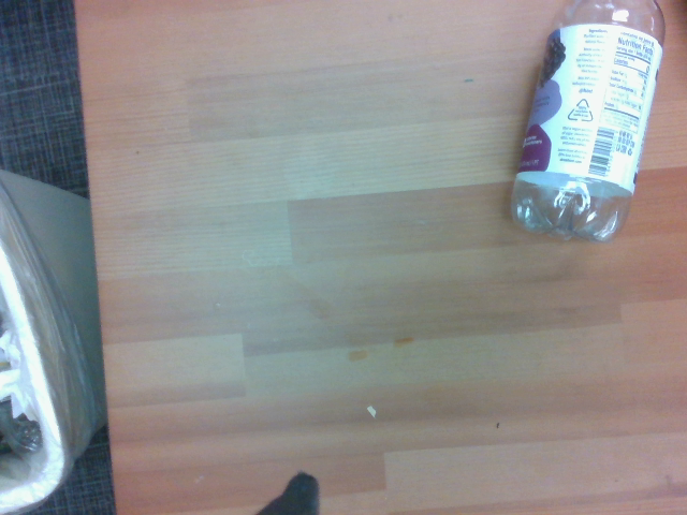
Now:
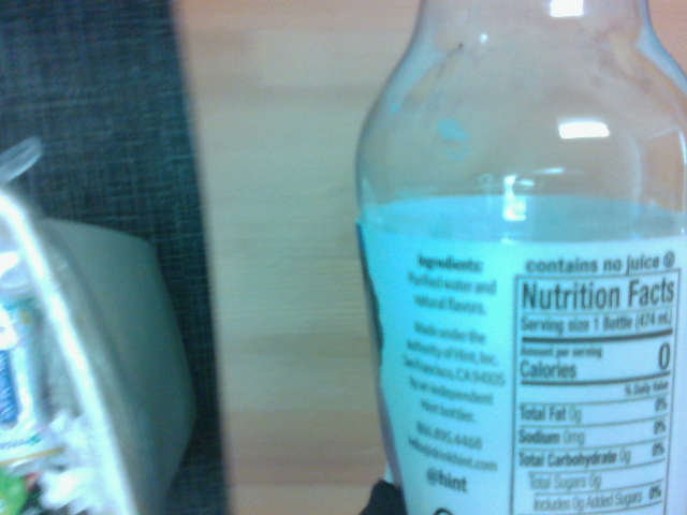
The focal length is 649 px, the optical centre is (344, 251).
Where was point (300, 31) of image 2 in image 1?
out of view
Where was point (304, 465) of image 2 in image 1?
[146, 320]
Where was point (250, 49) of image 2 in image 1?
out of view
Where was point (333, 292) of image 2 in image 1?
[156, 179]
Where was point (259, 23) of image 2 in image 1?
out of view
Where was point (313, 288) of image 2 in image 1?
[140, 177]
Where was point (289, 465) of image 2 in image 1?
[134, 321]
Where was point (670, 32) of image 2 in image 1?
out of view
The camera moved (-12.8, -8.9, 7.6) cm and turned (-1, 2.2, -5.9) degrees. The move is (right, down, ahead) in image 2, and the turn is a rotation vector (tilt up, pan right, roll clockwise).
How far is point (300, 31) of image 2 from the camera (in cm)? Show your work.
Match in image 1: out of view, so can't triangulate
Depth by eye ≈ 34.5 cm
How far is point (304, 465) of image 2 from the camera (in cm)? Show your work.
Match in image 1: (146, 320)
Lens distortion: small
With the camera's turn undone = (146, 320) rotated by (1, -2.2, 5.9) degrees = (113, 287)
Parallax in x = 113 - 304 = -191 px
Pixels from centre = 113 - 344 = -231 px
Depth = (focal length · move right - pixels from centre · move ahead) / parallax = (649 · (-12.8) - (-231) · 7.6) / (-191) = (-8307.2 - (-1755.6)) / (-191) = -6551.6 / (-191) = 34.3 cm
